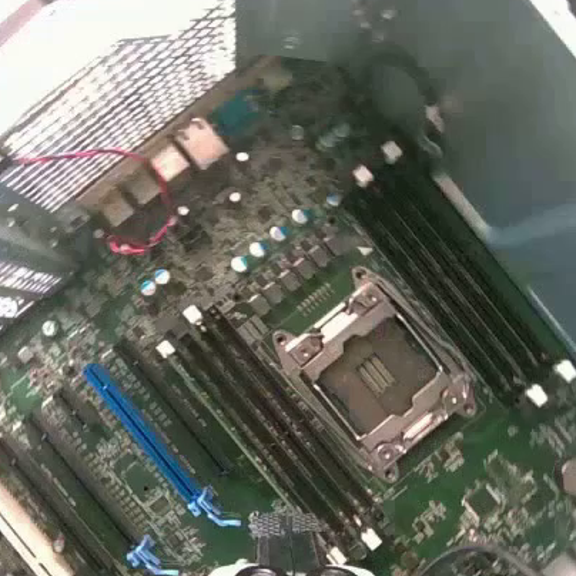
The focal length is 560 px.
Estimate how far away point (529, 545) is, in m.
0.31
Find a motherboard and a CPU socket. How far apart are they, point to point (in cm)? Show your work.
Motherboard: pixel (320, 371), depth ≈ 31.3 cm
CPU socket: pixel (374, 364), depth ≈ 31.4 cm
Gap across the image ≈ 3.1 cm
Depth gap = 31.4 - 31.3 = 0.1 cm
Distance = √(gap across the image² + depth gap²) = √(3.1² + 0.1²) = 3.1 cm
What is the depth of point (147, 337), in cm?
31.2
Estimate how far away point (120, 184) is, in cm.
30.8
